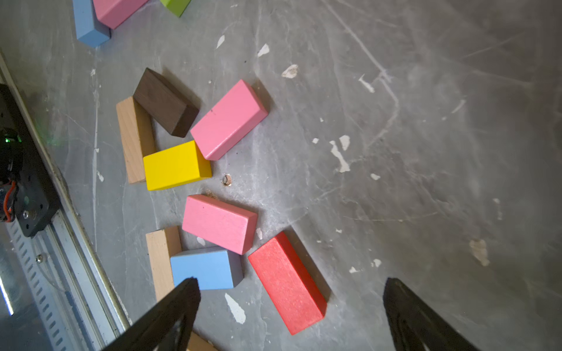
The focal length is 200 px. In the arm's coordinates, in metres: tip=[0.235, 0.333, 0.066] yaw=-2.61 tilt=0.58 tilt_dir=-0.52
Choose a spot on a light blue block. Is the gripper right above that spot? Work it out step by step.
Light blue block: at (213, 265)
Spot straight below the gripper: (311, 249)
Offset right in the image ≈ -0.079 m
Offset up in the image ≈ -0.016 m
Image right, in the arm's axes = (cos(yaw), sin(yaw)) = (cos(-2.61), sin(-2.61)) = (-0.862, -0.507)
Image up, in the arm's axes = (-sin(yaw), cos(yaw)) = (0.507, -0.862)
Move = offset right × image right + offset up × image up = -0.079 × (-0.862, -0.507) + (-0.016) × (0.507, -0.862) = (0.060, 0.054) m
New position = tip + move = (0.235, 0.333) + (0.060, 0.054) = (0.295, 0.387) m
Distance to move = √(0.060² + 0.054²) = 0.081 m
Lined up (within 0.02 m)? 0.081 ≥ 0.02, so no
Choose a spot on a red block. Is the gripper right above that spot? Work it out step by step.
Red block: at (287, 282)
Spot straight below the gripper: (311, 249)
Offset right in the image ≈ -0.015 m
Offset up in the image ≈ -0.020 m
Image right, in the arm's axes = (cos(yaw), sin(yaw)) = (cos(-2.61), sin(-2.61)) = (-0.862, -0.507)
Image up, in the arm's axes = (-sin(yaw), cos(yaw)) = (0.507, -0.862)
Move = offset right × image right + offset up × image up = -0.015 × (-0.862, -0.507) + (-0.020) × (0.507, -0.862) = (0.003, 0.025) m
New position = tip + move = (0.235, 0.333) + (0.003, 0.025) = (0.238, 0.358) m
Distance to move = √(0.003² + 0.025²) = 0.025 m
Lined up (within 0.02 m)? 0.025 ≥ 0.02, so no
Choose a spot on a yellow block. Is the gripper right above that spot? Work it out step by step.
Yellow block: at (178, 166)
Spot straight below the gripper: (311, 249)
Offset right in the image ≈ -0.114 m
Offset up in the image ≈ 0.060 m
Image right, in the arm's axes = (cos(yaw), sin(yaw)) = (cos(-2.61), sin(-2.61)) = (-0.862, -0.507)
Image up, in the arm's axes = (-sin(yaw), cos(yaw)) = (0.507, -0.862)
Move = offset right × image right + offset up × image up = -0.114 × (-0.862, -0.507) + 0.060 × (0.507, -0.862) = (0.129, 0.006) m
New position = tip + move = (0.235, 0.333) + (0.129, 0.006) = (0.364, 0.339) m
Distance to move = √(0.129² + 0.006²) = 0.129 m
Lined up (within 0.02 m)? 0.129 ≥ 0.02, so no
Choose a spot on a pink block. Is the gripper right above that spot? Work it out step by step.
Pink block: at (238, 111)
Spot straight below the gripper: (311, 249)
Offset right in the image ≈ -0.054 m
Offset up in the image ≈ 0.099 m
Image right, in the arm's axes = (cos(yaw), sin(yaw)) = (cos(-2.61), sin(-2.61)) = (-0.862, -0.507)
Image up, in the arm's axes = (-sin(yaw), cos(yaw)) = (0.507, -0.862)
Move = offset right × image right + offset up × image up = -0.054 × (-0.862, -0.507) + 0.099 × (0.507, -0.862) = (0.097, -0.058) m
New position = tip + move = (0.235, 0.333) + (0.097, -0.058) = (0.332, 0.275) m
Distance to move = √(0.097² + (-0.058)²) = 0.113 m
Lined up (within 0.02 m)? 0.113 ≥ 0.02, so no
